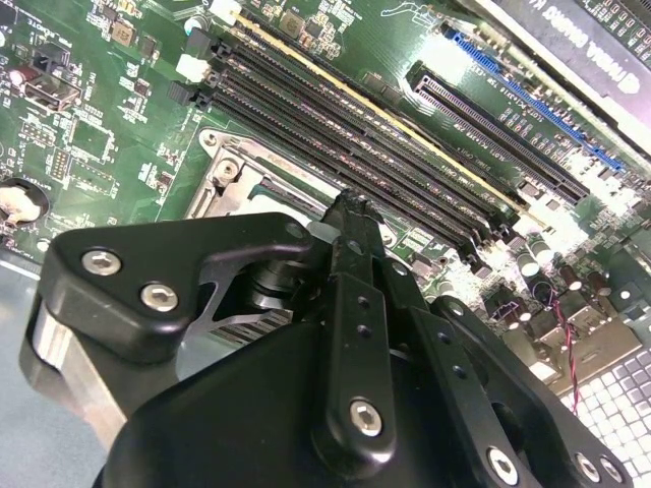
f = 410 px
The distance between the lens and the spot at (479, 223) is 7.4 inches.
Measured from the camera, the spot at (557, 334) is 8.3 inches away.
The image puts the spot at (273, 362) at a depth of 2.9 inches.
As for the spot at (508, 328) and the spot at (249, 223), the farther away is the spot at (508, 328).
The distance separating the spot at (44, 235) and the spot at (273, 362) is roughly 7.6 inches.
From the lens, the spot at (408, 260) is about 8.0 inches away.
